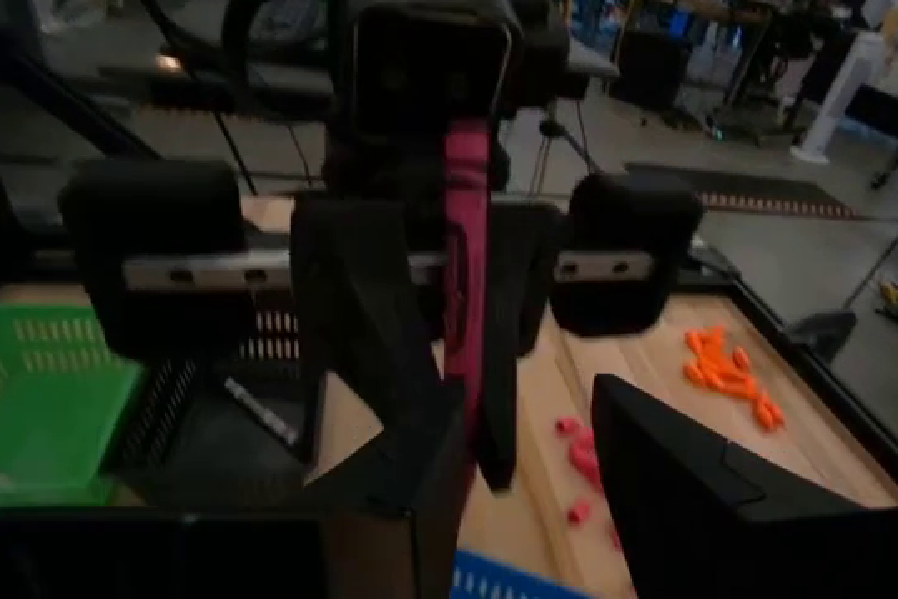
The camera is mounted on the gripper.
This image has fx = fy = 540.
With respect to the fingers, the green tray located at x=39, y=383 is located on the left.
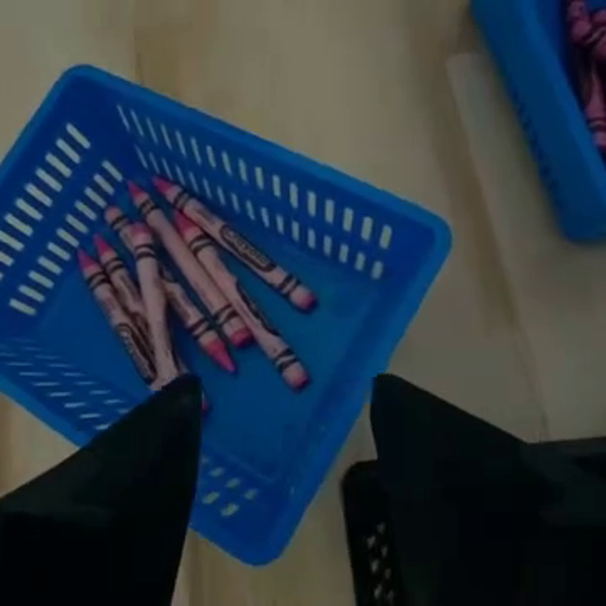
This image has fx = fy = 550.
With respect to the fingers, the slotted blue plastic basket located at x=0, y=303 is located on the left.
